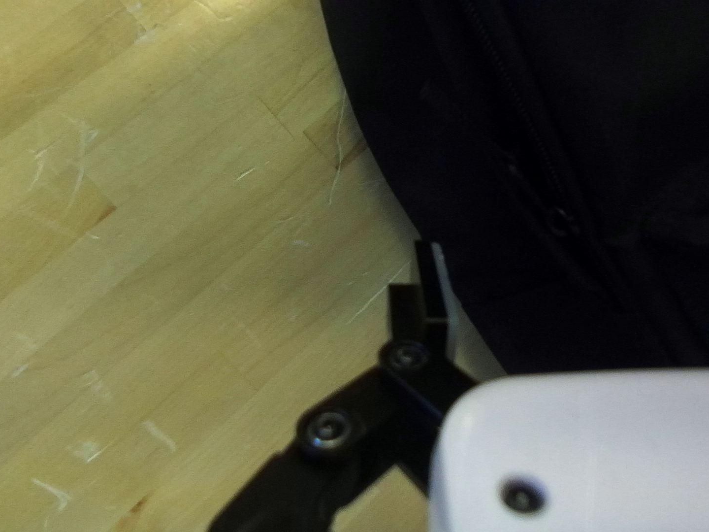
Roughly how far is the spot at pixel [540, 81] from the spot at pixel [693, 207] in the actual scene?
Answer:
7.3 centimeters
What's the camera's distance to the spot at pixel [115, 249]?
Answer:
25.5 centimeters
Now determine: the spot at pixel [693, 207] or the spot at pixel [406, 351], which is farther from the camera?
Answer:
the spot at pixel [693, 207]
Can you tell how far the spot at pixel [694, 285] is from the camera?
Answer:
18.8 centimeters
